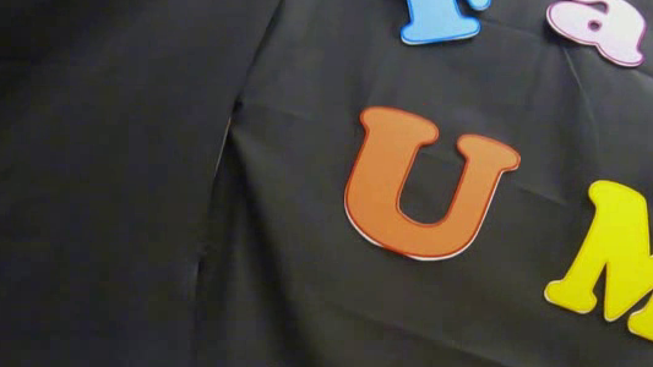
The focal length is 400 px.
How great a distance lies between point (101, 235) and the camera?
62.0cm

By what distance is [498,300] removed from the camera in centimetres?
61.0

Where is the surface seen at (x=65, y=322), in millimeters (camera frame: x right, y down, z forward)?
(-500, 248, 570)

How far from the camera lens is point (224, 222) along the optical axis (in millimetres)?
782

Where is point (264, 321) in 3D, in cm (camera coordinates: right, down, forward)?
(-13.5, 31.4, 74.9)

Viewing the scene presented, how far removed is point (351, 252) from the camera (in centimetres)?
70.2

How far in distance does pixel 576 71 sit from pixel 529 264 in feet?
1.432

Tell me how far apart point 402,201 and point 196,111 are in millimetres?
435

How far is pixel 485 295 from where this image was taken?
62.0 centimetres

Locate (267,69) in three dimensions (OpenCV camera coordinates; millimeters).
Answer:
(-125, -276, 783)

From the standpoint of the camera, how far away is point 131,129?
2.074ft

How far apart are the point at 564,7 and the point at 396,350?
0.863m

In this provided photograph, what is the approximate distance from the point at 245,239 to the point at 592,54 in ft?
2.657

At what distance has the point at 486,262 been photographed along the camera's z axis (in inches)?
24.83

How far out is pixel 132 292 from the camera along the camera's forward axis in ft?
2.222

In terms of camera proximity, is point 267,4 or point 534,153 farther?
point 267,4

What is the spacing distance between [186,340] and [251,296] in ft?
0.714

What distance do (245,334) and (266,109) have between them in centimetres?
52.7

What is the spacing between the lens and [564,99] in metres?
0.622

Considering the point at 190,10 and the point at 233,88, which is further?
the point at 233,88

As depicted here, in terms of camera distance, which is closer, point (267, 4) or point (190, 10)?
point (190, 10)
